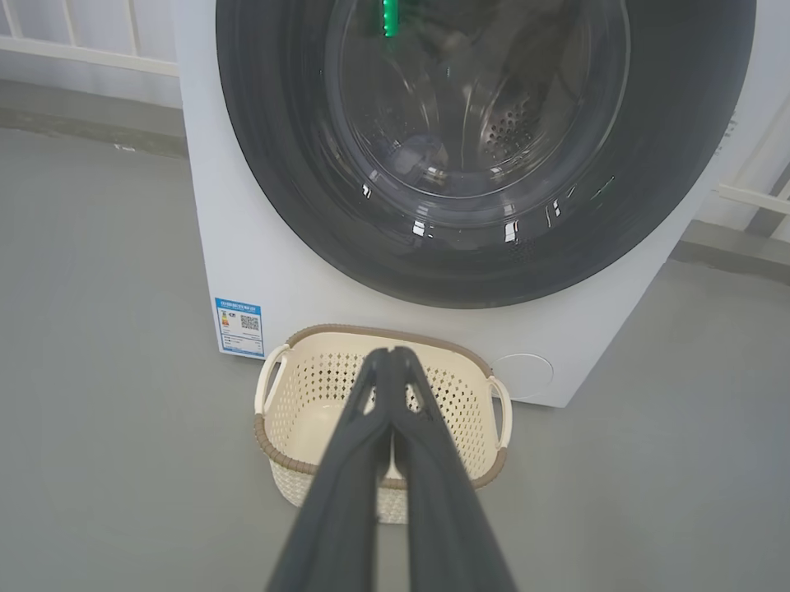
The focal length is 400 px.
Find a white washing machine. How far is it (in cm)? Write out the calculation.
Location: (453, 149)
Opposite edges: (196, 203), (699, 203)
Size in the image = 699 − 196 = 503 px
Real size ≈ 58.3 cm
Depth = focal length × real size ÷ size in the image = 400 × 58.3 ÷ 503 = 46.4 cm
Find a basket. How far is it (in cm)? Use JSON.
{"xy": [321, 356], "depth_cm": 57.9}
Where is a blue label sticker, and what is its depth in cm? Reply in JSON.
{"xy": [240, 321], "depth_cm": 60.0}
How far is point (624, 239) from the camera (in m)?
0.429
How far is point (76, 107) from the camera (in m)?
1.132
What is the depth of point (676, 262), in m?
1.250
